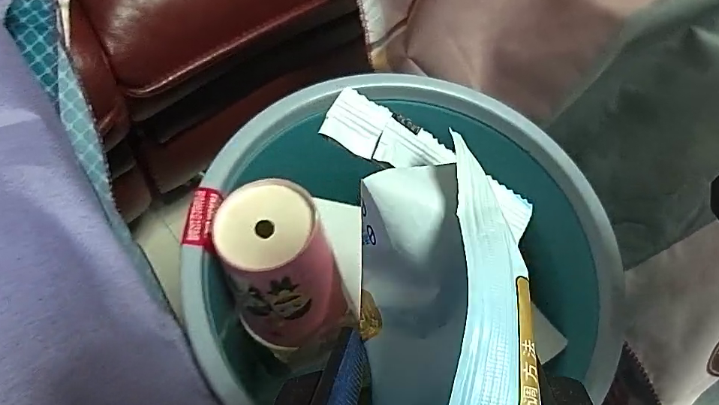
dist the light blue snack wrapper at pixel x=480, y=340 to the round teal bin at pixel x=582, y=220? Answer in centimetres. Close to 20.5 cm.
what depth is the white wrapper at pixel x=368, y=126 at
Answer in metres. 0.118 m.
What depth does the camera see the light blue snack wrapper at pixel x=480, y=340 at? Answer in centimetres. 8.2 cm or so.
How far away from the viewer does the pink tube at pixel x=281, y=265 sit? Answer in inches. 8.0 in.
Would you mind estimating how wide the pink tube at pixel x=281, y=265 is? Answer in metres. roughly 0.056 m
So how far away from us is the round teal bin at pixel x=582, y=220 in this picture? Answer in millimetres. Roughly 268 mm from the viewpoint.
